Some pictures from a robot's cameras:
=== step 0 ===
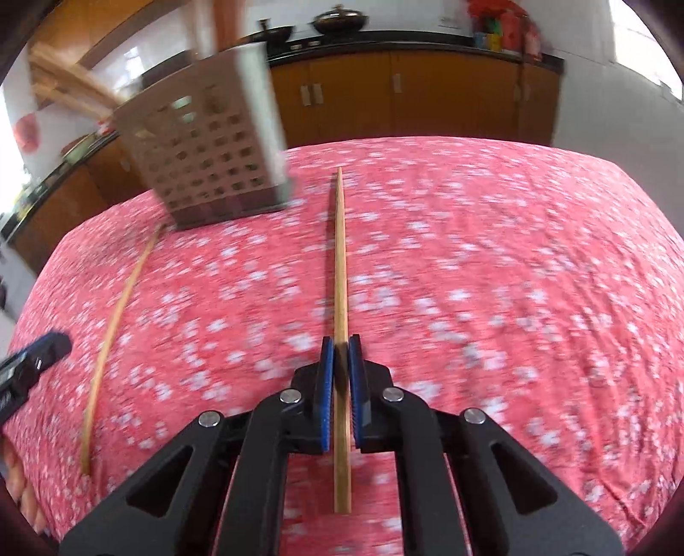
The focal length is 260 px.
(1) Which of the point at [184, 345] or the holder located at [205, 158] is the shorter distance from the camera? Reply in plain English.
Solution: Comparing the point at [184, 345] and the holder located at [205, 158], the smaller distance from the camera belongs to the point at [184, 345].
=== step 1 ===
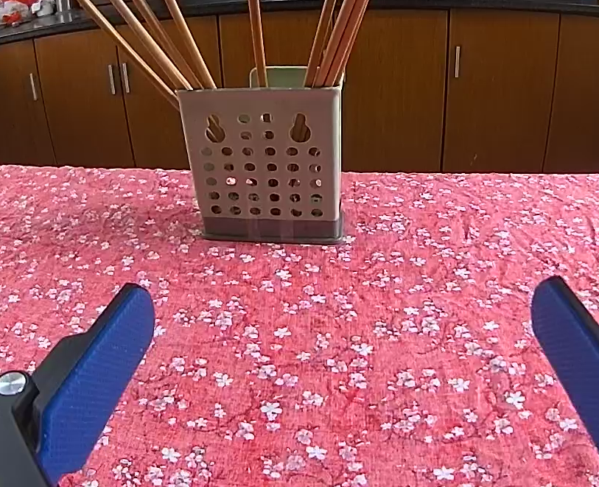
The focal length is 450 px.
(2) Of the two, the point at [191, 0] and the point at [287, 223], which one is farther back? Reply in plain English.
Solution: In this photo, of the point at [191, 0] and the point at [287, 223], the more distant one is the point at [191, 0].
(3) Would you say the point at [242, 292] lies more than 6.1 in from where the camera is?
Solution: Yes
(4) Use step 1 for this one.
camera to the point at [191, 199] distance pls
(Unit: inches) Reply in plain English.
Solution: The point at [191, 199] sits 18.9 in from the camera.
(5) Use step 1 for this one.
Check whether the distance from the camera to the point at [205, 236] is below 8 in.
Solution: No
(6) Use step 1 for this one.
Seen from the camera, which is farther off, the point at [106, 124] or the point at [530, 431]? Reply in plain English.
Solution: From the camera's viewpoint, the farther of the point at [106, 124] and the point at [530, 431] is the point at [106, 124].
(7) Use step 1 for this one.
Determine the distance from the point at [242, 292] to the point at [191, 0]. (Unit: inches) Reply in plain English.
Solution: In the real scene, the point at [242, 292] and the point at [191, 0] are separated by 55.5 in, point to point.
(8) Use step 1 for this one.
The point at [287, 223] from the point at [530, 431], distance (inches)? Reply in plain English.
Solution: The estimated distance from the point at [530, 431] to the point at [287, 223] is 10.2 in.
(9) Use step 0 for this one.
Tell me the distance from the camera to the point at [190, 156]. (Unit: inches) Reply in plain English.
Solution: The camera sees the point at [190, 156] at a depth of 6.7 in.
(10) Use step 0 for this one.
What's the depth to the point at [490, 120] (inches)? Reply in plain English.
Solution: The camera is separated from the point at [490, 120] by 44.1 in.
